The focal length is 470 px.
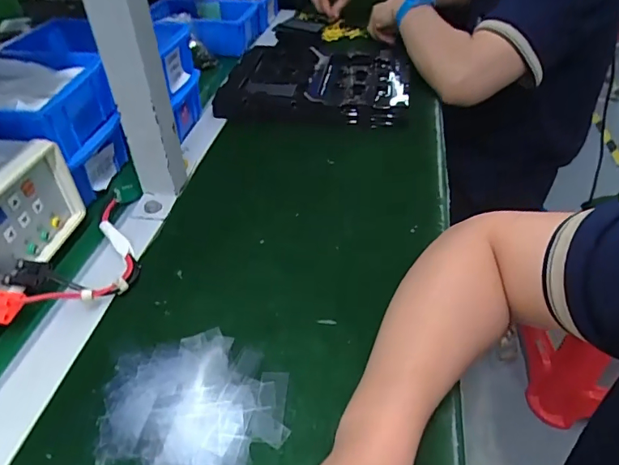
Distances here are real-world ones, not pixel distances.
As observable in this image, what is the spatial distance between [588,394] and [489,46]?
75.5cm

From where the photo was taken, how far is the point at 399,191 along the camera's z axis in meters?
0.567

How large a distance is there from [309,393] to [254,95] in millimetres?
467

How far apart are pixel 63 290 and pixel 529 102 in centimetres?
68.8

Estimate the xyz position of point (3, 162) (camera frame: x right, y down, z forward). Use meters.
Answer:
(-0.261, -0.059, 0.408)

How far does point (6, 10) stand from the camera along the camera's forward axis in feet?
3.412

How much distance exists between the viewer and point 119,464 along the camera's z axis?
308mm

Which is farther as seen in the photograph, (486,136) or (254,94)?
(486,136)

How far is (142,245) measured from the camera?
0.469 m

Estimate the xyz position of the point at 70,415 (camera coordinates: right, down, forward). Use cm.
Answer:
(-17.5, 13.4, 34.2)

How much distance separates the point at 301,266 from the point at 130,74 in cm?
23.6

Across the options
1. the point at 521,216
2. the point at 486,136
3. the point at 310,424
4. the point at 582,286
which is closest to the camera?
the point at 582,286

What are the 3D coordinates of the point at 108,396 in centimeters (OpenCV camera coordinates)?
(-15.1, 12.3, 35.0)

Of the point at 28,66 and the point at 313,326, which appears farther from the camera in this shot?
the point at 28,66

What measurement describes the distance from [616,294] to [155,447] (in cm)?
31.1

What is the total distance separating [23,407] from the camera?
34.5cm

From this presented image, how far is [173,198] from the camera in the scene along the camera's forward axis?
0.525 m

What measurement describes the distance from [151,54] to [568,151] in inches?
28.53

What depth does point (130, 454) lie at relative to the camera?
313mm

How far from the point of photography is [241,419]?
33.0 cm

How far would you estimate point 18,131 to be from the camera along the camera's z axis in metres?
0.438

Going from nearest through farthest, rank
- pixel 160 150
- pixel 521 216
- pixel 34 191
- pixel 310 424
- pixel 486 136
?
pixel 310 424 < pixel 521 216 < pixel 34 191 < pixel 160 150 < pixel 486 136
